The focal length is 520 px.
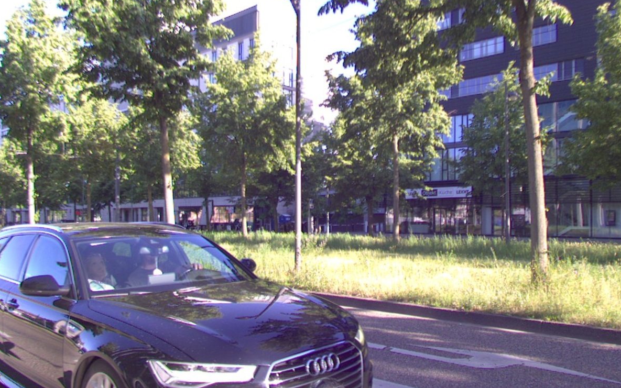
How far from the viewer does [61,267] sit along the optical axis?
4.66 meters

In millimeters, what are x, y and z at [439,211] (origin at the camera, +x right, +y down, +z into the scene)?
(12272, 1640, 49089)

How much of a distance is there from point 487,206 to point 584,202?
26.0 feet

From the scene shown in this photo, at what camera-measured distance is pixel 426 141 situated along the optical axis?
25.3 metres

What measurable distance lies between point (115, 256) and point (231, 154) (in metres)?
24.0

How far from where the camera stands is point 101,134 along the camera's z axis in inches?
1663

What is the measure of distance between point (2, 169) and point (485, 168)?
50.8 metres

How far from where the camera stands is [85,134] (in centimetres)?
4096

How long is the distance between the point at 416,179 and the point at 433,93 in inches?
572

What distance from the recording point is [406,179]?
1390 inches

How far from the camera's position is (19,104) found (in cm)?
2237

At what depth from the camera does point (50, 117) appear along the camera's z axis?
2442 cm

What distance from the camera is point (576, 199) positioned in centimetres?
4369

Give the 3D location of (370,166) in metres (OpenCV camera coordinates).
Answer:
(4.23, -1.84, 36.22)

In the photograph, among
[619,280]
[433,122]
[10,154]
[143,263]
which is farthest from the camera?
[10,154]

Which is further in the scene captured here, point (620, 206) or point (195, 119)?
point (620, 206)

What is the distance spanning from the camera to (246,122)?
93.2 feet

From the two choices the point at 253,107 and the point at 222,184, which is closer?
the point at 253,107

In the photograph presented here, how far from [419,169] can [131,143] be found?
19759mm

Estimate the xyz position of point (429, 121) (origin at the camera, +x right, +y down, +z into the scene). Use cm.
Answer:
(572, -339, 2495)

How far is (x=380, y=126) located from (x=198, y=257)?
19173 millimetres

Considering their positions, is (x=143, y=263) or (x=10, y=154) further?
(x=10, y=154)

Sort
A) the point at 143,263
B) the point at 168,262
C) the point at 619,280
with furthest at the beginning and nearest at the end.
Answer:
the point at 619,280 → the point at 143,263 → the point at 168,262
